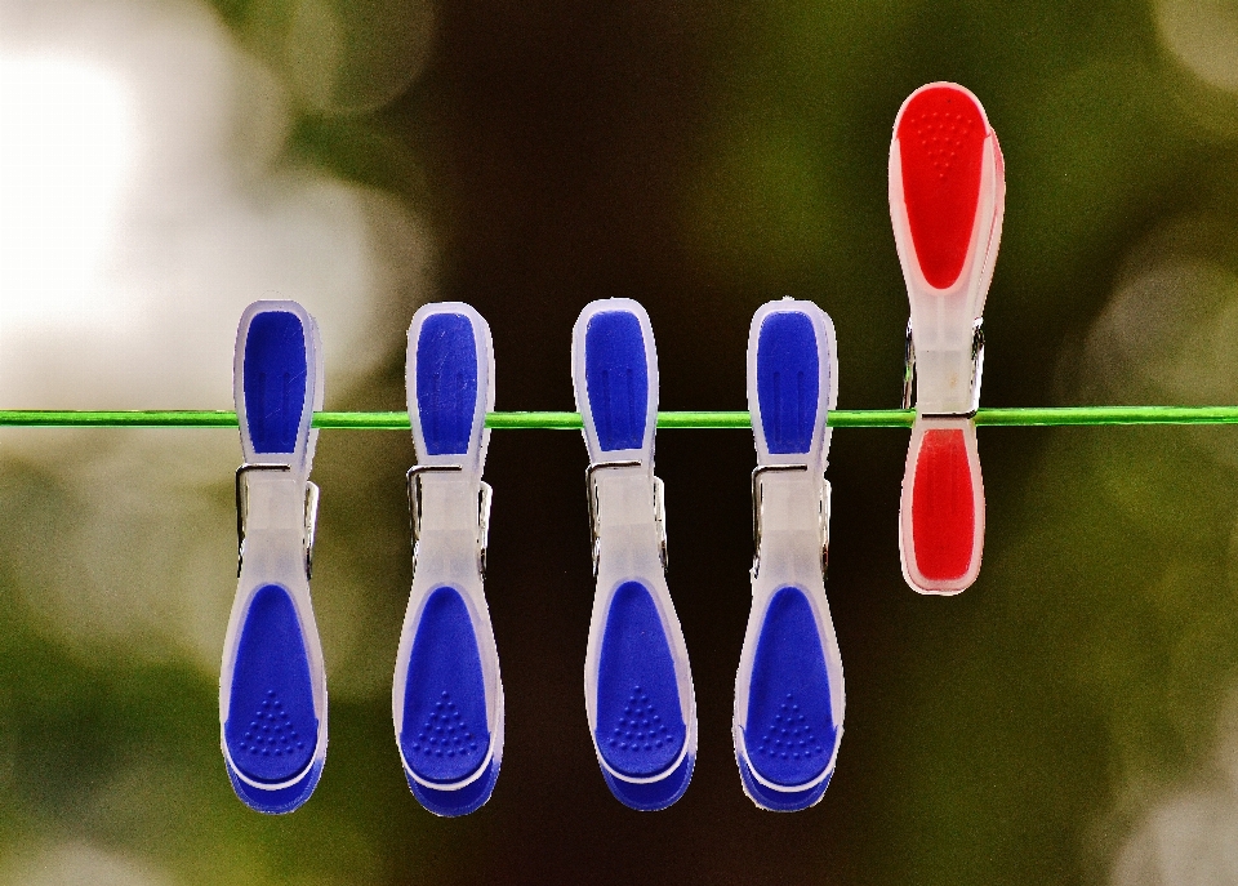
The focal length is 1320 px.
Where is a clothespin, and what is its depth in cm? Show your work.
Location: (449, 569)
Edges: (449, 302), (449, 813)
Span in pixels = 813 - 302 = 511 px
Physical span ≈ 7.5 cm
Distance from the camera = focal length · physical span / span in pixels = 1320 · 7.5 / 511 = 19.4 cm
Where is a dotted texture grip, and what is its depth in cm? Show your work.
Location: (788, 694)
Edges: (788, 586), (791, 784)
Span in pixels = √((791 - 788)² + (784 - 586)²) = 198 px
Physical span ≈ 2.9 cm
Distance from the camera = focal length · physical span / span in pixels = 1320 · 2.9 / 198 = 19.3 cm
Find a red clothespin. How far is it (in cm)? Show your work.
Location: (944, 323)
Edges: (944, 83), (944, 590)
Span in pixels = 590 - 83 = 507 px
Physical span ≈ 7.4 cm
Distance from the camera = focal length · physical span / span in pixels = 1320 · 7.4 / 507 = 19.3 cm
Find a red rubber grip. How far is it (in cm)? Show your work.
Location: (942, 178)
Edges: (942, 286), (944, 85)
Span in pixels = √((944 - 942)² + (286 - 85)²) = 201 px
Physical span ≈ 3.0 cm
Distance from the camera = focal length · physical span / span in pixels = 1320 · 3.0 / 201 = 19.7 cm
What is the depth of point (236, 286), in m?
0.219
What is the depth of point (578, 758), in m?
0.217
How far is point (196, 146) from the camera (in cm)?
21.8
